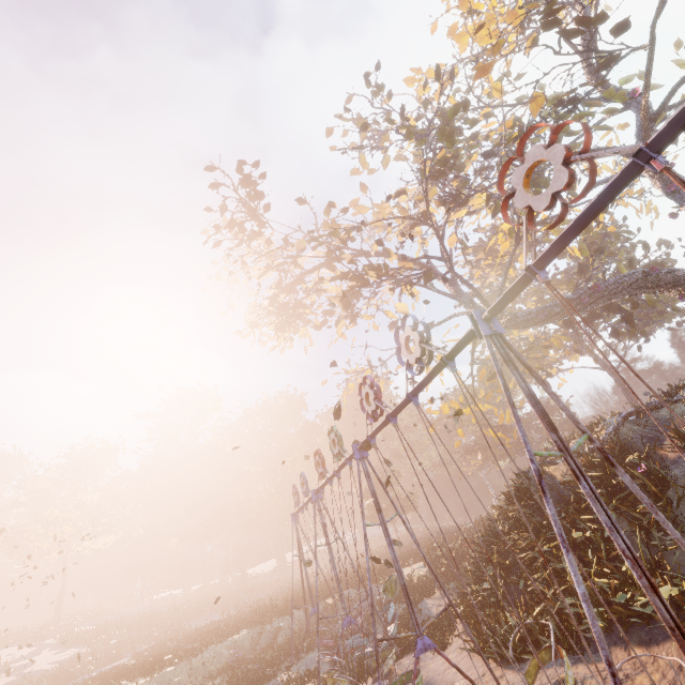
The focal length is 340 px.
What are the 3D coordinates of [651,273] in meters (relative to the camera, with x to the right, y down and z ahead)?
(13.32, -2.98, 14.77)

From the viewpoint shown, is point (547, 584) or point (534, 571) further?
point (534, 571)

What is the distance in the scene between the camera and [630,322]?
18.0 meters

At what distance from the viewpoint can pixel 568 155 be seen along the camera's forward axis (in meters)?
3.66

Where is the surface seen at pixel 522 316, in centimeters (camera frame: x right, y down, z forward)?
(890, -129, 1691)

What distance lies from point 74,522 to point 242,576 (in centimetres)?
2712

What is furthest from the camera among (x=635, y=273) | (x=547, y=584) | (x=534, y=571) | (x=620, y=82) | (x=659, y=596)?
(x=620, y=82)

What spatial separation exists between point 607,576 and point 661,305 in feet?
122

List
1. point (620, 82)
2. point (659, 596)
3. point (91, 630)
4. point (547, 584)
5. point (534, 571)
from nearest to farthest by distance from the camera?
1. point (659, 596)
2. point (547, 584)
3. point (534, 571)
4. point (620, 82)
5. point (91, 630)

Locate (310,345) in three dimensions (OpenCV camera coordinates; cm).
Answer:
(-281, 24, 3048)

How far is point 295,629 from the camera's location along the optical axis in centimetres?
2130

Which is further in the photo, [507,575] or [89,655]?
[89,655]

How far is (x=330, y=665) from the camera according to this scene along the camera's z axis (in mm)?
14672

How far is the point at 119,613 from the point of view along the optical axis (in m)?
55.7

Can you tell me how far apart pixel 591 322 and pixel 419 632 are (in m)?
20.5

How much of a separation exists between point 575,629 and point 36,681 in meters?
45.4

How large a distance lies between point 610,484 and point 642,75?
17830 mm

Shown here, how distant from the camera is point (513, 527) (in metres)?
12.9

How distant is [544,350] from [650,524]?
668 inches

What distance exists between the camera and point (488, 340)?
472 centimetres

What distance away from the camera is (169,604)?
59594 millimetres

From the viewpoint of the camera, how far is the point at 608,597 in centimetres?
827

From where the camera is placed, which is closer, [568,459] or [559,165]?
[559,165]
